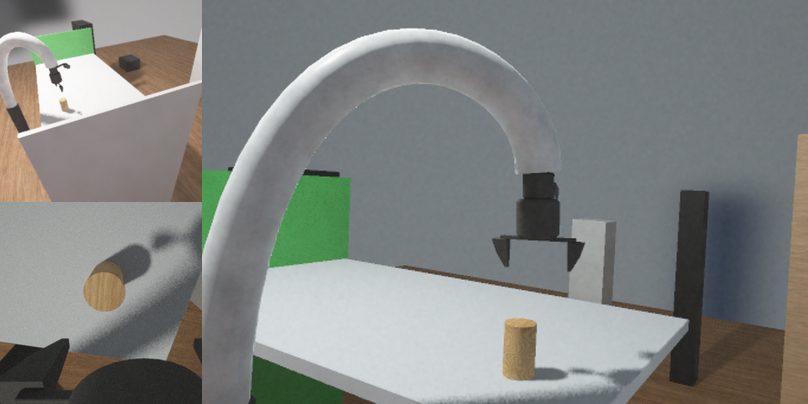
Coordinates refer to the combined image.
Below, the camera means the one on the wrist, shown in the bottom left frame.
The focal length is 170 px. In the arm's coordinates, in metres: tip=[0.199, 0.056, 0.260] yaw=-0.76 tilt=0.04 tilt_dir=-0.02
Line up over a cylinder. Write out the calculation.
Cylinder: at (105, 287)
Where the gripper would land: (122, 282)
Offset right in the picture ≈ -0.026 m
Offset up in the picture ≈ 0.018 m (measured in the arm's xy plane; from this camera angle, the point appears below the landing spot)
Picture right, in the arm's axes = (cos(yaw), sin(yaw)) = (cos(-0.76), sin(-0.76)) = (0.725, -0.689)
Picture up, in the arm's axes = (-sin(yaw), cos(yaw)) = (0.689, 0.725)
Move = offset right × picture right + offset up × picture up = -0.026 × (0.725, -0.689) + 0.018 × (0.689, 0.725) = (-0.006, 0.031) m
Target = tip + move = (0.199, 0.056) + (-0.006, 0.031) = (0.193, 0.087) m
Distance to move = √((-0.006)² + 0.031²) = 0.032 m
Already lined up (within 0.02 m)? 0.032 ≥ 0.02, so no
